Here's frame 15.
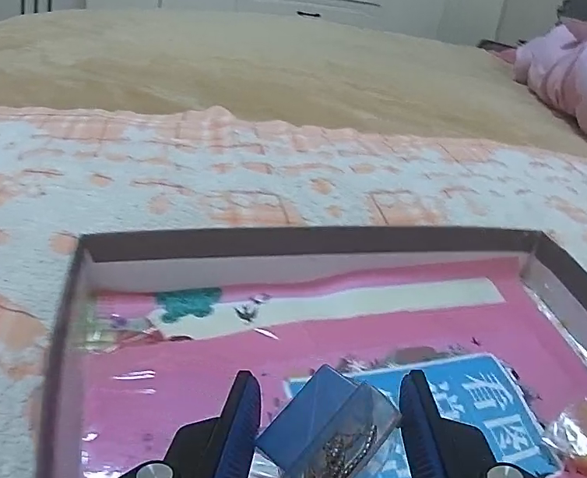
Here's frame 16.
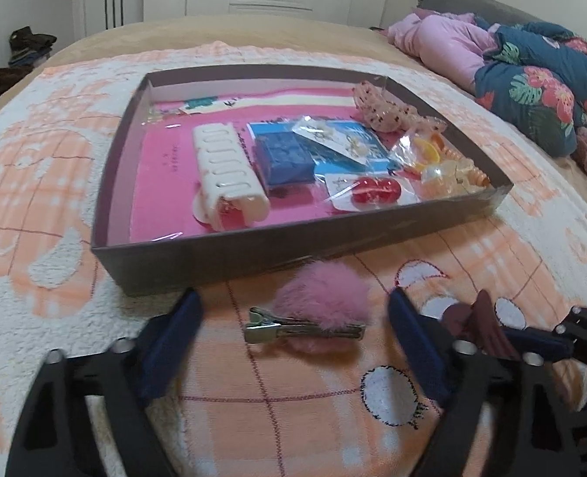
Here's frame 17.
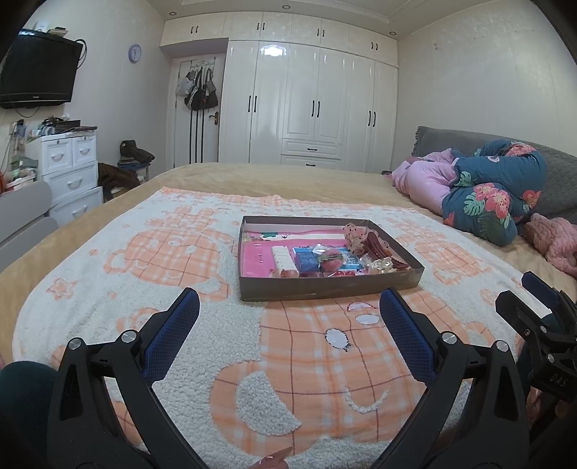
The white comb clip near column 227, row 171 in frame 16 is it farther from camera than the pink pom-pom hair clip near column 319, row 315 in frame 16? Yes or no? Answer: yes
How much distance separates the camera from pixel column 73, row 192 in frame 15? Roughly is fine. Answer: approximately 333 mm
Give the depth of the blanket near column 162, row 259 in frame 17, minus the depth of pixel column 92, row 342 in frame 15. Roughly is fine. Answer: 121 mm
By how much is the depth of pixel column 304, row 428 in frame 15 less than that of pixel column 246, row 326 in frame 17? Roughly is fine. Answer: 130 mm
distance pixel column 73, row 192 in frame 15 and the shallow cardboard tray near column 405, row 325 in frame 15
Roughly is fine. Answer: approximately 254 mm
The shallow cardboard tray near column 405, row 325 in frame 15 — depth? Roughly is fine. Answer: approximately 263 mm
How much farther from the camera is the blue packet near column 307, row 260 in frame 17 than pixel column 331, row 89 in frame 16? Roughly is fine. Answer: 55 mm
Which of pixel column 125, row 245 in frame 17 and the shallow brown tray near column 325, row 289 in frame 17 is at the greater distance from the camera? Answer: pixel column 125, row 245 in frame 17
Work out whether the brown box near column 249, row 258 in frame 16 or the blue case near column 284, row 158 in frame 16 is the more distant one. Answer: the blue case
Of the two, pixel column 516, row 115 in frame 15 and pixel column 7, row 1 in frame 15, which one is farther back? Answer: pixel column 7, row 1 in frame 15
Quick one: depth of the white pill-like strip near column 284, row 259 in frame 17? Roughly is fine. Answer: approximately 318 mm
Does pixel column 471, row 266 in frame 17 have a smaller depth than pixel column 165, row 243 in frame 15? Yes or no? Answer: no
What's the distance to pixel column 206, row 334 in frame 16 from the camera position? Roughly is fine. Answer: approximately 107 mm
